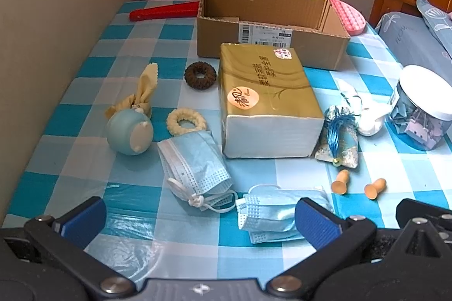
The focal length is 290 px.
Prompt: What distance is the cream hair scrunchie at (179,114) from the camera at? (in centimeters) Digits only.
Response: 32.6

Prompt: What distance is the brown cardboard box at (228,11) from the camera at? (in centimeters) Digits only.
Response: 49.1

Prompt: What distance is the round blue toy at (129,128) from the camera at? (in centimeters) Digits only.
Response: 26.9

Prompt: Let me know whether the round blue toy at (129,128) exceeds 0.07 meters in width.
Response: no

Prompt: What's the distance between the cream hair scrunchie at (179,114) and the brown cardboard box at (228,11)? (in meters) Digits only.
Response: 0.268

